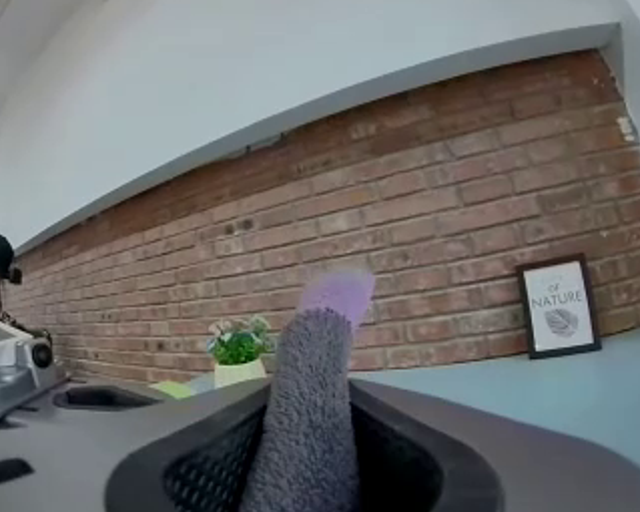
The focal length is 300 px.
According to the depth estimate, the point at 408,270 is 0.717m from the camera.
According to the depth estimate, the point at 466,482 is 0.051m from the camera.
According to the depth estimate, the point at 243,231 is 0.904m from the camera.
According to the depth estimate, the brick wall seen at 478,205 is 0.656m from the camera.
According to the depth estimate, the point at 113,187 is 0.981m from the camera.
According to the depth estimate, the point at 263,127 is 0.766m from the camera.
